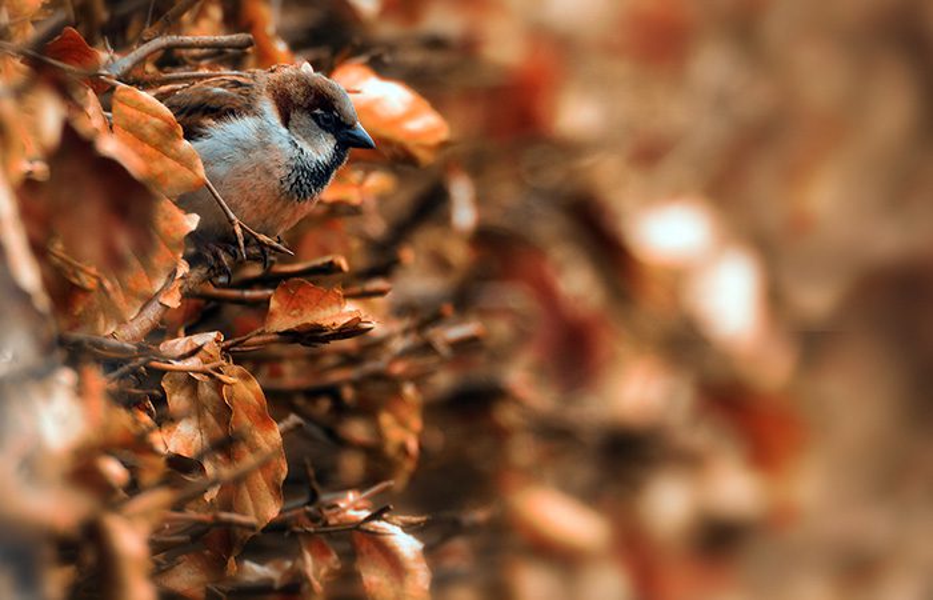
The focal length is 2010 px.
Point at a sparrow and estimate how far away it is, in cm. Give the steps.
Position in the image: (264, 146)
Edges: (181, 207), (341, 87)
Size in pixels = √((341 − 181)² + (207 − 87)²) = 200 px
Physical size ≈ 7.3 cm
Distance = focal length × physical size ÷ size in pixels = 2010 × 7.3 ÷ 200 = 73.4 cm
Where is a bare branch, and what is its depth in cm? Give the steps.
Position in the image: (177, 44)
Edges: (107, 67), (252, 36)
Size in pixels = √((252 − 107)² + (67 − 36)²) = 148 px
Physical size ≈ 4.7 cm
Distance = focal length × physical size ÷ size in pixels = 2010 × 4.7 ÷ 148 = 63.8 cm
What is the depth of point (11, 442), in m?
0.51
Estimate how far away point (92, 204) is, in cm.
54.7
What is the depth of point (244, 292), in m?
0.69
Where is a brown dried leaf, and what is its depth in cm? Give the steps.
Position in the image: (109, 256)
Edges: (64, 134), (133, 315)
Size in pixels = √((133 − 64)² + (315 − 134)²) = 194 px
Physical size ≈ 5.4 cm
Distance = focal length × physical size ÷ size in pixels = 2010 × 5.4 ÷ 194 = 55.9 cm
